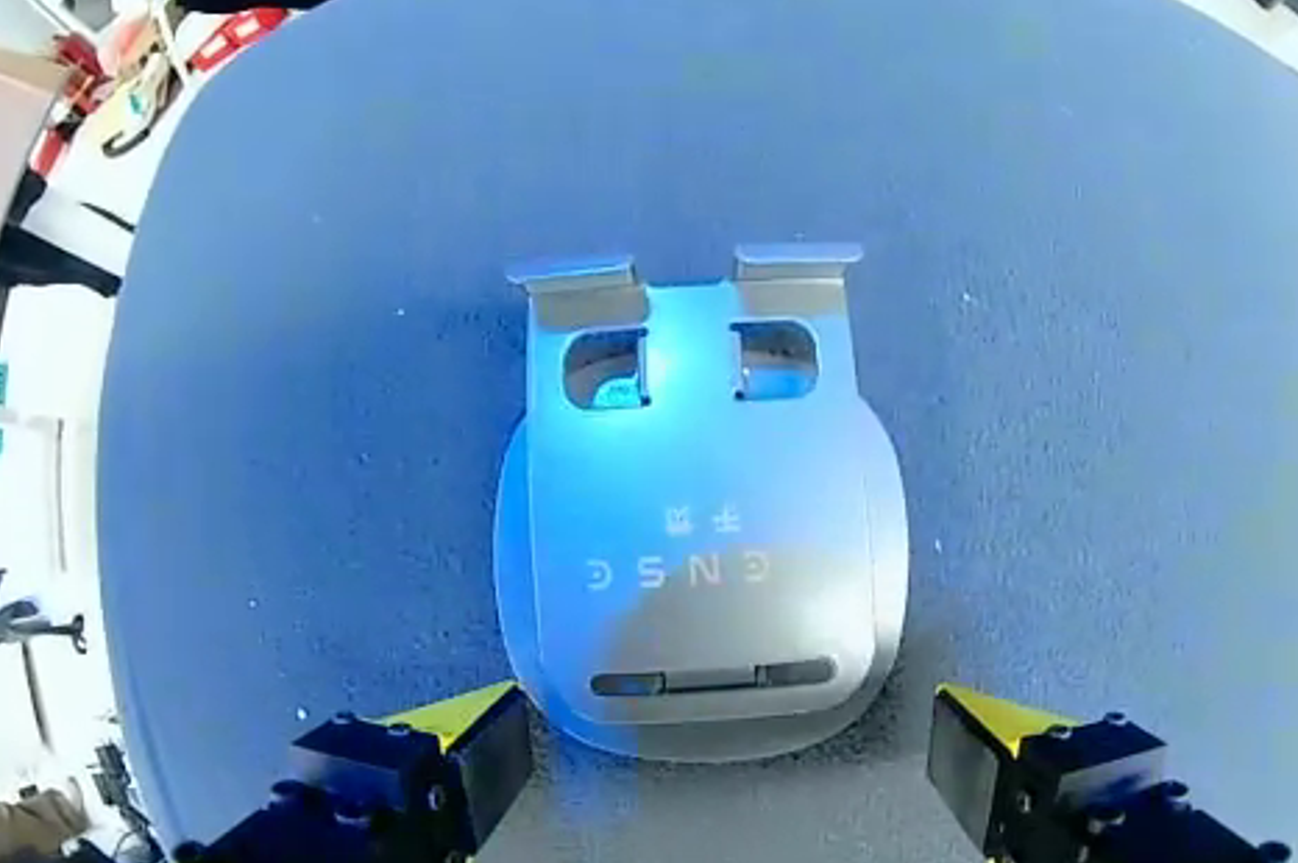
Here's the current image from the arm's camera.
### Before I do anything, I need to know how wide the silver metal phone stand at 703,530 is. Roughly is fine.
83 millimeters

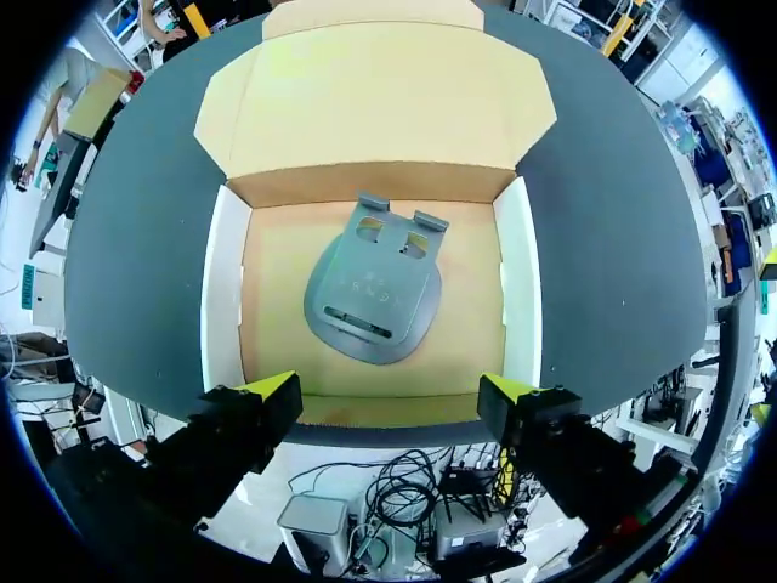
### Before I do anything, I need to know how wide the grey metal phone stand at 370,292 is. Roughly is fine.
82 millimeters

